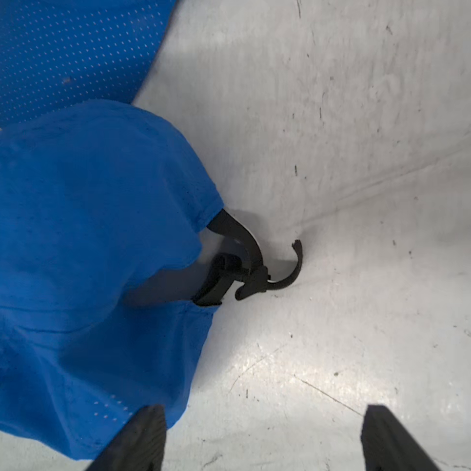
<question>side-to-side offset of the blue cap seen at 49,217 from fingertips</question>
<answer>7.7 centimeters to the left</answer>
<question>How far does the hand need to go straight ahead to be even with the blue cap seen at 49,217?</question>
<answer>4.4 centimeters</answer>
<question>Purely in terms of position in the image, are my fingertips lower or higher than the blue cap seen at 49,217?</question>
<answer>lower</answer>
